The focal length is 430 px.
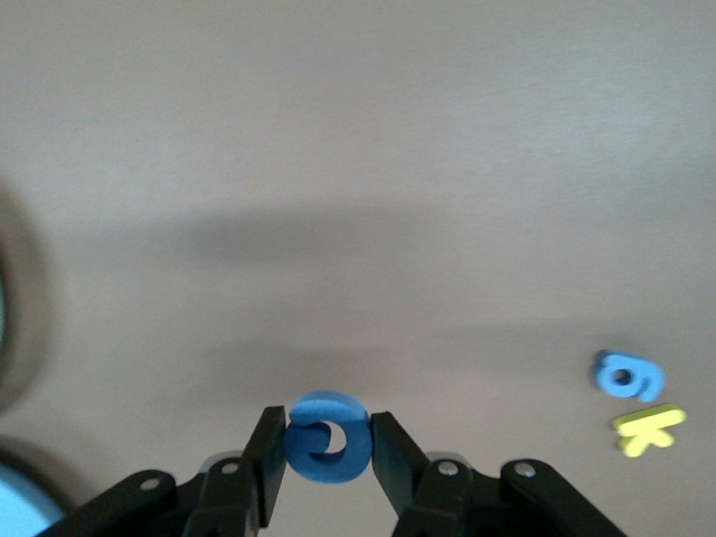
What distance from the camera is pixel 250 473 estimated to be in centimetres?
11.4

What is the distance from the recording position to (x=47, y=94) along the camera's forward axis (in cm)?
24.1

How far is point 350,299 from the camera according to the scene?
247 mm

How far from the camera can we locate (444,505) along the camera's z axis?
0.099 m

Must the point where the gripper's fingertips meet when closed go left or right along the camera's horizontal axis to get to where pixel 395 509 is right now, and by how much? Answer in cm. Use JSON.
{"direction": "right", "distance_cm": 1.8}

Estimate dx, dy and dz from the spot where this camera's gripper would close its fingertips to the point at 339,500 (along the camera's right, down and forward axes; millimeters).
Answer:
(-3, 87, 110)

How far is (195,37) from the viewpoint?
0.744 ft

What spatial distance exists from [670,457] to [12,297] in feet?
1.342

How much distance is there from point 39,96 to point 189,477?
247 millimetres

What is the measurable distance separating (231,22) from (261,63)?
0.083 feet

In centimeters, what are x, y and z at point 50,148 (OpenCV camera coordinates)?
(-17.9, -7.0, 24.7)

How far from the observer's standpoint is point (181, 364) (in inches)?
10.49

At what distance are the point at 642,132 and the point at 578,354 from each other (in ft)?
0.396

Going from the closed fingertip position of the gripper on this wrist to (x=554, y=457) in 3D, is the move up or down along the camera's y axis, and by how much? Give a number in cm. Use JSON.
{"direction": "down", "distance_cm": 5.1}

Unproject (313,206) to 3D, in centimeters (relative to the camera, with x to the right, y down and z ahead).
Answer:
(-2.6, -3.5, 23.8)

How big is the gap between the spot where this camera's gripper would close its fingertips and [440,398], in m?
0.108

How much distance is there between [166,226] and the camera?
0.249 m

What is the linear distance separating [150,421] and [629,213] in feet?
1.012

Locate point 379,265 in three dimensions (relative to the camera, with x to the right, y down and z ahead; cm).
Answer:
(1.1, -0.3, 24.2)

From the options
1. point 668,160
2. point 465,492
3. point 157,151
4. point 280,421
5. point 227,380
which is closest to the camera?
point 465,492

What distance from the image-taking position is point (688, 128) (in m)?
0.214

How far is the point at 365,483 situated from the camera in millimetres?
269

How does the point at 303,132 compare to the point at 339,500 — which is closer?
the point at 303,132

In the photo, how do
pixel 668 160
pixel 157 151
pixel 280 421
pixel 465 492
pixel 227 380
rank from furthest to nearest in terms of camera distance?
pixel 227 380 → pixel 157 151 → pixel 668 160 → pixel 280 421 → pixel 465 492

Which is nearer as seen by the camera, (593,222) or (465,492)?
(465,492)

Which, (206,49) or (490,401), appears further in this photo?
(490,401)

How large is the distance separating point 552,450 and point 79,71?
0.345 metres
